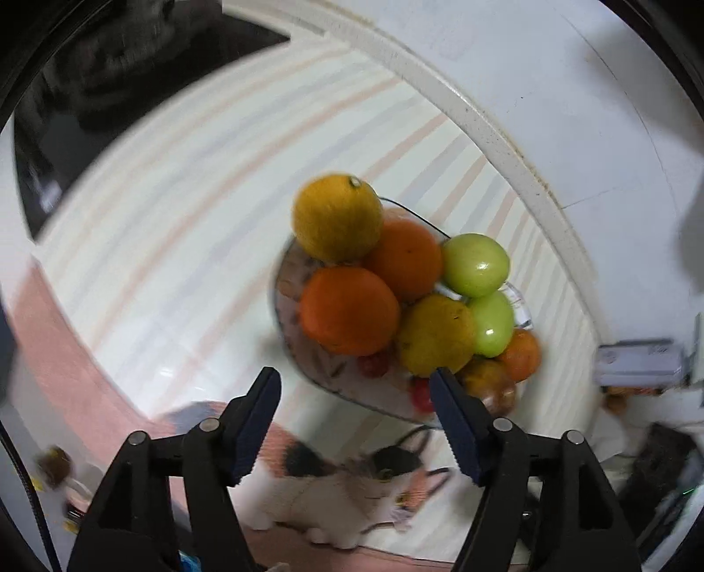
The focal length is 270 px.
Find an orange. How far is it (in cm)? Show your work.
Location: (348, 310)
Endpoints: (299, 303), (399, 317)
Span in pixels = sqrt((399 - 299)^2 + (317 - 303)^2) = 101 px
Physical span: about 6.3 cm
Depth = focal length * physical span / span in pixels = 270 * 6.3 / 101 = 16.8 cm
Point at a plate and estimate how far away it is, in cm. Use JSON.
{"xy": [333, 372], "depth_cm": 19.3}
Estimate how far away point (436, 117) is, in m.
0.29
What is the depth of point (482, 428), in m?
0.07
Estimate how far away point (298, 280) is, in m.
0.19
